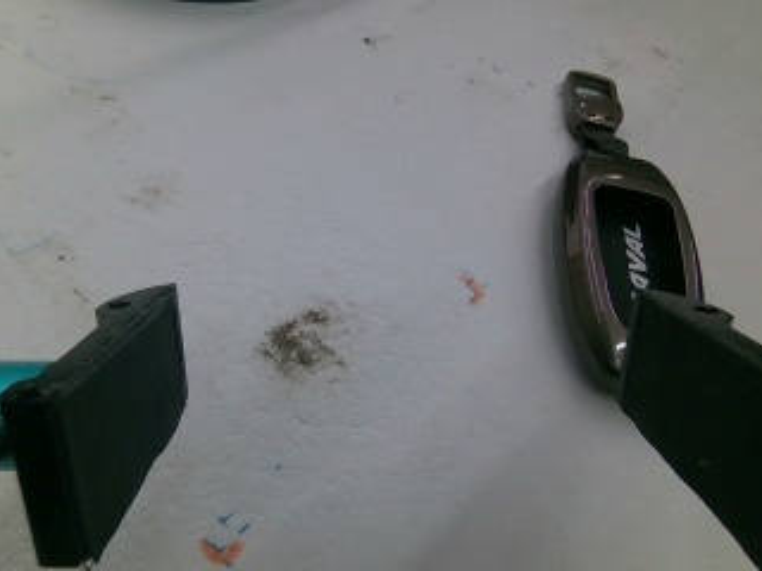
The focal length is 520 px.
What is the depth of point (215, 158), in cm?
18.4
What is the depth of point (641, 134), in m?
0.217
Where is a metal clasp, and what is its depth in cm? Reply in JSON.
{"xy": [594, 108], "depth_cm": 20.8}
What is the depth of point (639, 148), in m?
0.211
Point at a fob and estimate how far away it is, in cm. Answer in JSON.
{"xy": [625, 243], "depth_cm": 16.1}
